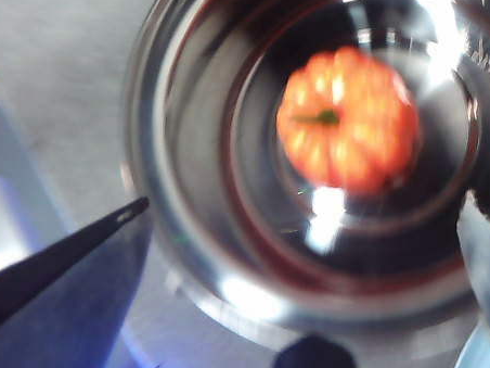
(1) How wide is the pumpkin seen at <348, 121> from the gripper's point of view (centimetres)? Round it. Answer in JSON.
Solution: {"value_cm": 8}
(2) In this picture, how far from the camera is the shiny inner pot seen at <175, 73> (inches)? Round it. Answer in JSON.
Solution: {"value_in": 11}
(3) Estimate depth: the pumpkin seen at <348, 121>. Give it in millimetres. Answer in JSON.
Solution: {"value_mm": 250}
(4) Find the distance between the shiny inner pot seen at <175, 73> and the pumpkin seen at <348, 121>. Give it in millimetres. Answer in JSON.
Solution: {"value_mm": 100}
